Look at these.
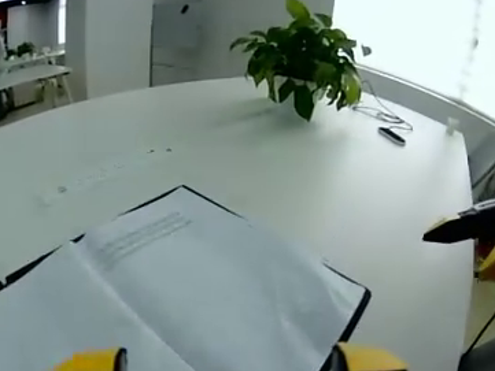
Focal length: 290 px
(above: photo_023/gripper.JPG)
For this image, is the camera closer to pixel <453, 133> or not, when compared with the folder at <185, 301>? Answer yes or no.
no
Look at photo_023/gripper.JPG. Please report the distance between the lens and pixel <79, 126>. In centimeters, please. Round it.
Around 67 cm.
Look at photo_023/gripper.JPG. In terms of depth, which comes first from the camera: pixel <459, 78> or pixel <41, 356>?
Pretty sure it's pixel <41, 356>.
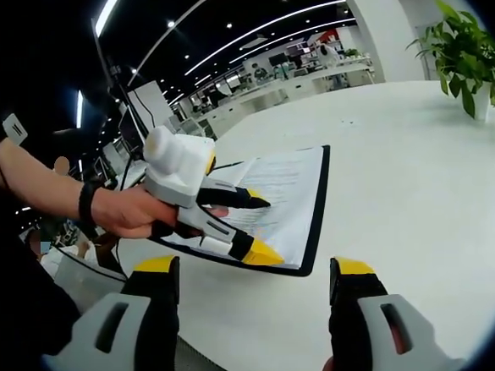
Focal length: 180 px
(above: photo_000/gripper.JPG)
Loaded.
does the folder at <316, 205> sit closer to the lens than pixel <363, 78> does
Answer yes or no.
yes
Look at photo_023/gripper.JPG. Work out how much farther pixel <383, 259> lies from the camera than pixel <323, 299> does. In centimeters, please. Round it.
Pixel <383, 259> is 9 cm farther back.
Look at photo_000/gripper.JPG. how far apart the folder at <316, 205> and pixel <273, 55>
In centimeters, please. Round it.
Looks like 615 cm.
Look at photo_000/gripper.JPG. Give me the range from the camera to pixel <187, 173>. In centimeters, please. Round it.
Depth: 17 cm.
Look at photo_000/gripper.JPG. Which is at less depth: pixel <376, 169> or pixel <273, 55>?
The closer one is pixel <376, 169>.
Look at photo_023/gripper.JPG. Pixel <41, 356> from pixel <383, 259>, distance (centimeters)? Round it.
Roughly 42 cm.
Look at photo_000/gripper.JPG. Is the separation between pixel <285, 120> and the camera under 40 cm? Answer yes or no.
no
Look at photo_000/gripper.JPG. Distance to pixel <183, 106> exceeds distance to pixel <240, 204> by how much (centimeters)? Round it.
480 cm farther.
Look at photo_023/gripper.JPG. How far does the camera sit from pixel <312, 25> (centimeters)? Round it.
Maybe 73 cm.
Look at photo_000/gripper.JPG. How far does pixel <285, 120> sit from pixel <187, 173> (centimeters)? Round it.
Straight line: 66 cm.
